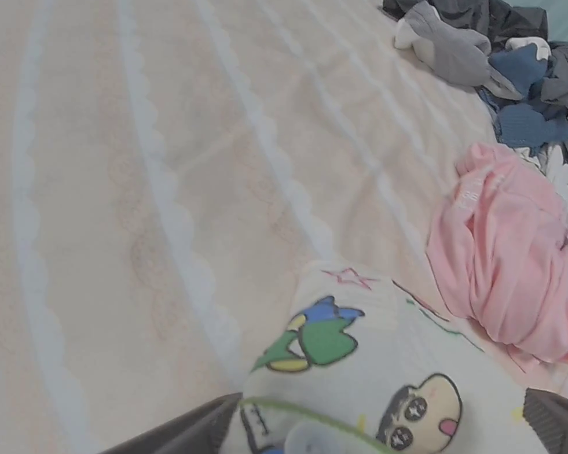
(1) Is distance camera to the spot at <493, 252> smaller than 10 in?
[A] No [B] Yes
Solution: [B]
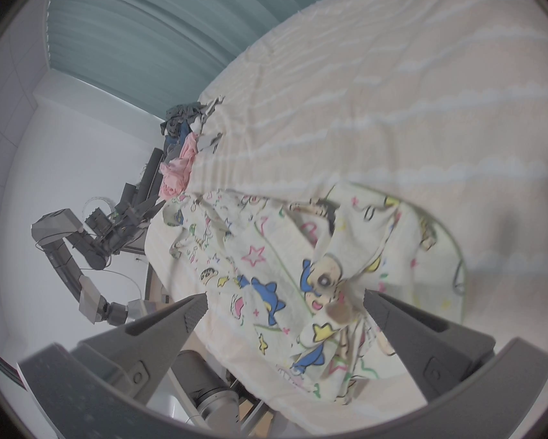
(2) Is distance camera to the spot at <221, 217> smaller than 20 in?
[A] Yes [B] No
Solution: [A]
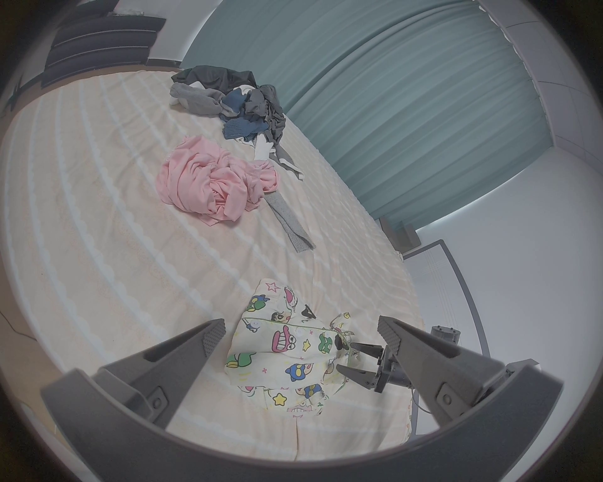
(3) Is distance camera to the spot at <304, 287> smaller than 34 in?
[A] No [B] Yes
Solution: [B]
